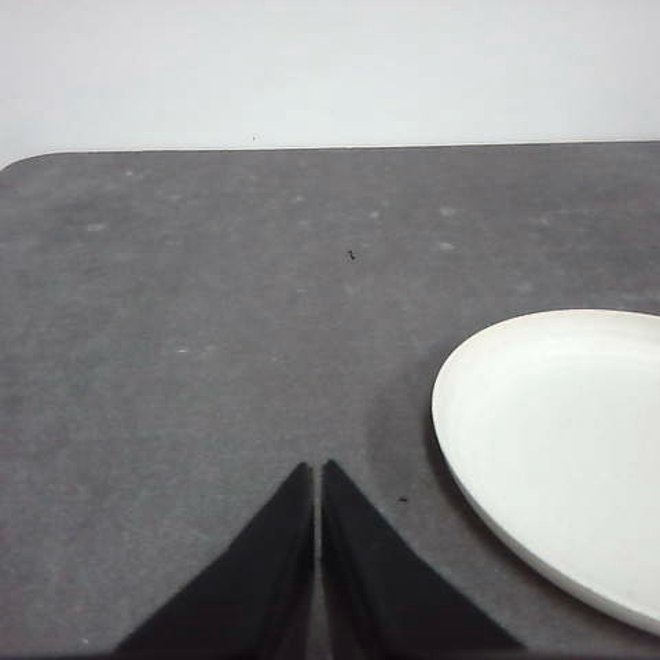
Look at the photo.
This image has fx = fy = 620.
1. From the tips of the fingers, how far forward along the approach axis is the white plate at x=590, y=425?
Options: 0.168 meters | 0.272 meters | 0.440 meters | 0.711 meters
0.168 meters
2. From the wrist camera, does the white plate at x=590, y=425 show up left or right of the gripper?
Options: left | right
right
